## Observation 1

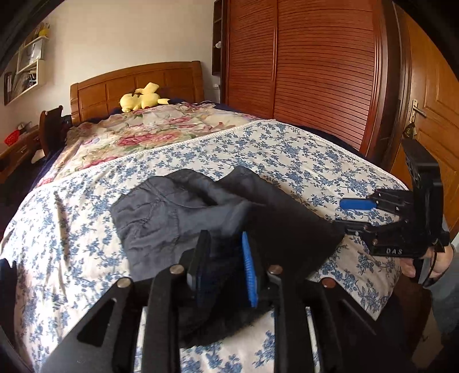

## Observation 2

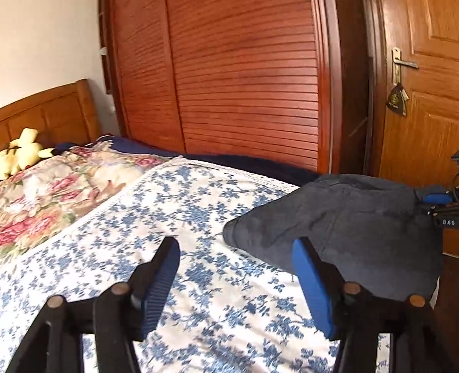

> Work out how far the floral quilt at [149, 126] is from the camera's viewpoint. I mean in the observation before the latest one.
Seen from the camera, the floral quilt at [149, 126] lies at a depth of 109.8 centimetres.
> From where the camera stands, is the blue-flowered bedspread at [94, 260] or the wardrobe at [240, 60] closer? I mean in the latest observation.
Out of the blue-flowered bedspread at [94, 260] and the wardrobe at [240, 60], closest to the camera is the blue-flowered bedspread.
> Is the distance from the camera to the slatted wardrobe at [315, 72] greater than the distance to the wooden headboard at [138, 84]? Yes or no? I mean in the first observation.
No.
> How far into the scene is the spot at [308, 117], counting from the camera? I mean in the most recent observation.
Relative to the camera, the spot at [308, 117] sits at a depth of 67.4 centimetres.
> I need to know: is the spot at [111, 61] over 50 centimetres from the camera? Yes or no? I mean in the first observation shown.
Yes.
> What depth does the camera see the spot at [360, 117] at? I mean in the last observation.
The camera sees the spot at [360, 117] at a depth of 83.4 centimetres.
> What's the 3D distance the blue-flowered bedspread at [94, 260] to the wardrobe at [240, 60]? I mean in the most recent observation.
The estimated distance from the wardrobe at [240, 60] to the blue-flowered bedspread at [94, 260] is 77.4 centimetres.
